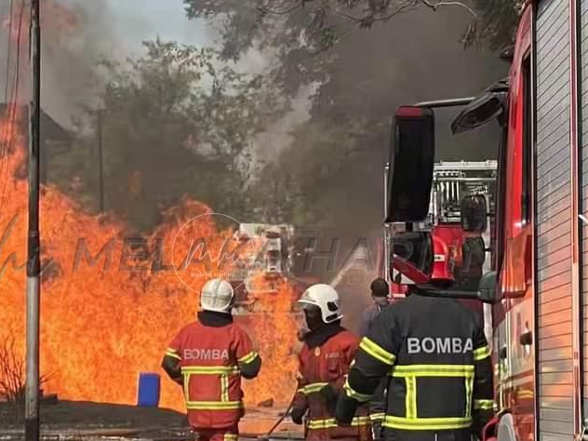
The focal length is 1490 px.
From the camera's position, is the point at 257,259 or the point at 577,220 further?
the point at 257,259

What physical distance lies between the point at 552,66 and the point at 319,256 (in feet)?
69.5

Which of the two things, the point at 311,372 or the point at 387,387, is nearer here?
the point at 387,387

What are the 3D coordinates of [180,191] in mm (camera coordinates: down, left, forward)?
(-513, 1977, 25949)

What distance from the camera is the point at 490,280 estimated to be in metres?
5.44

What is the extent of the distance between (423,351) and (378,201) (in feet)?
63.8

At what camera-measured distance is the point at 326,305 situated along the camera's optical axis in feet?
31.4

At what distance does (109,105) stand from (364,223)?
198 inches

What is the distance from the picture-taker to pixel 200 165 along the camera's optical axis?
26.5 metres

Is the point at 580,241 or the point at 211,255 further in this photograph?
the point at 211,255

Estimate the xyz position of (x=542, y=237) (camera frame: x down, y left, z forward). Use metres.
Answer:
(0.05, -0.71, 4.30)

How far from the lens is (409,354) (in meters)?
6.30

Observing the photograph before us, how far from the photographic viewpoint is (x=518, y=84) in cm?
509

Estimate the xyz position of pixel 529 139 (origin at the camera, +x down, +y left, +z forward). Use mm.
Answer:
(-263, -761, 4851)

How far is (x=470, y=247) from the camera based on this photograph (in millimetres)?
6921

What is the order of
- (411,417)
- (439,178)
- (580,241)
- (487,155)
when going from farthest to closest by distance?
1. (487,155)
2. (439,178)
3. (411,417)
4. (580,241)

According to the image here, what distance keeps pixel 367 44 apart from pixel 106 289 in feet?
20.5

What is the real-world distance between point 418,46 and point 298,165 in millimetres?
2963

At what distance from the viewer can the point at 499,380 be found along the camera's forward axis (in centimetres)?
549

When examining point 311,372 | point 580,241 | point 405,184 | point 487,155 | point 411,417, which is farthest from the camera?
point 487,155

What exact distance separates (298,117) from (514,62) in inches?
839

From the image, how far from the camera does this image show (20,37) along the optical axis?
25917 mm

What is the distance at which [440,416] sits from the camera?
6250mm
